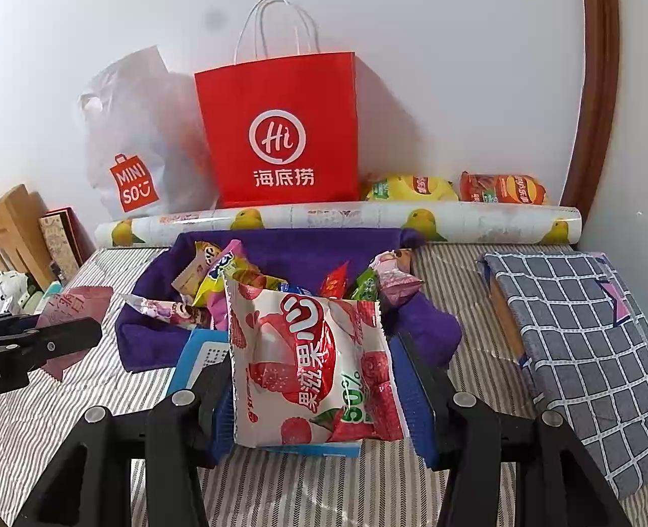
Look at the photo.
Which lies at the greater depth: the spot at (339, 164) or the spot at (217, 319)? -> The spot at (339, 164), it's more distant.
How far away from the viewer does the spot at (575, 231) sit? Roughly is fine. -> I'd say 391 millimetres.
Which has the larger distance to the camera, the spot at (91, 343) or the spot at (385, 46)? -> the spot at (385, 46)
